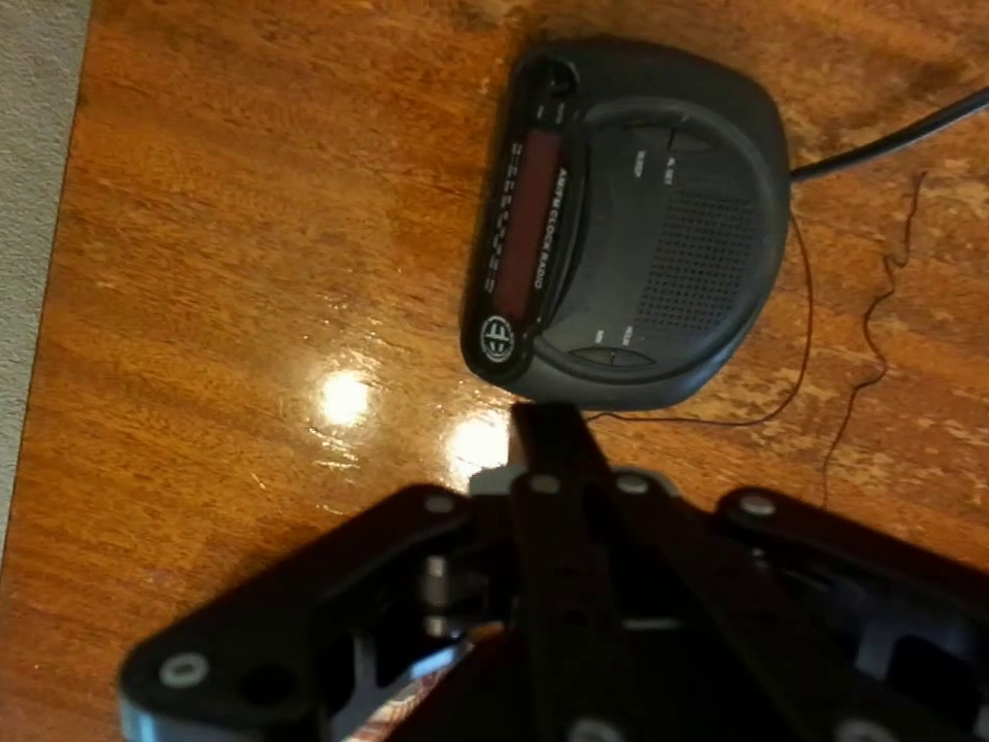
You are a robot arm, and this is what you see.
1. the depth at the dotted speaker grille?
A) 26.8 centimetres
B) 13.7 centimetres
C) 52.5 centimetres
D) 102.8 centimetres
A) 26.8 centimetres
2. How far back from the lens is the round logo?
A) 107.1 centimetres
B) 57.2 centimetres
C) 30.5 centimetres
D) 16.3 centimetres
C) 30.5 centimetres
